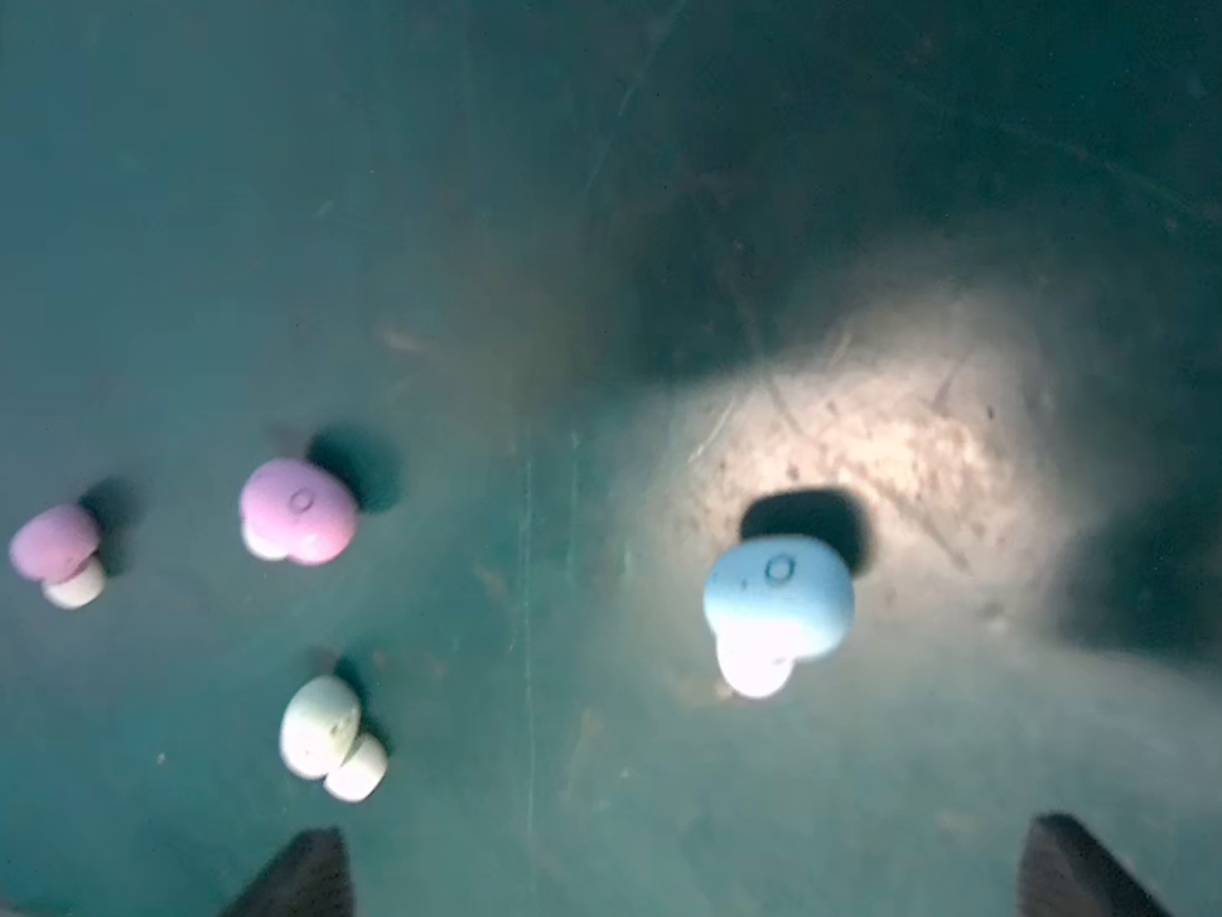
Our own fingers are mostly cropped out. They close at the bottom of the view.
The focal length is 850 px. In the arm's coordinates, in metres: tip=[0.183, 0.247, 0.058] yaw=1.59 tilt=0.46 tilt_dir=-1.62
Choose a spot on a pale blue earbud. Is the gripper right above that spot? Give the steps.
Pale blue earbud: pixel (781, 599)
Spot straight below the gripper: (753, 663)
Error right in the image ≈ 0.003 m
Error up in the image ≈ 0.011 m
Image right, in the arm's axes = (cos(yaw), sin(yaw)) = (cos(1.59), sin(1.59)) = (-0.019, 1.000)
Image up, in the arm's axes = (-sin(yaw), cos(yaw)) = (-1.000, -0.019)
Move = error right × image right + error up × image up = 0.003 × (-0.019, 1.000) + 0.011 × (-1.000, -0.019) = (-0.011, 0.003) m
Target = tip + move = (0.183, 0.247) + (-0.011, 0.003) = (0.172, 0.250) m
Distance to move = √((-0.011)² + 0.003²) = 0.011 m
Lined up (within 0.02 m)? 0.011 < 0.02, so yes
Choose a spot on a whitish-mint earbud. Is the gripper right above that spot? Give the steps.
Whitish-mint earbud: pixel (327, 732)
Spot straight below the gripper: (753, 663)
Error right in the image ≈ -0.094 m
Error up in the image ≈ -0.055 m
Image right, in the arm's axes = (cos(yaw), sin(yaw)) = (cos(1.59), sin(1.59)) = (-0.019, 1.000)
Image up, in the arm's axes = (-sin(yaw), cos(yaw)) = (-1.000, -0.019)
Move = error right × image right + error up × image up = -0.094 × (-0.019, 1.000) + (-0.055) × (-1.000, -0.019) = (0.057, -0.093) m
Target = tip + move = (0.183, 0.247) + (0.057, -0.093) = (0.240, 0.154) m
Distance to move = √(0.057² + (-0.093)²) = 0.109 m
Lined up (within 0.02 m)? 0.109 ≥ 0.02, so no
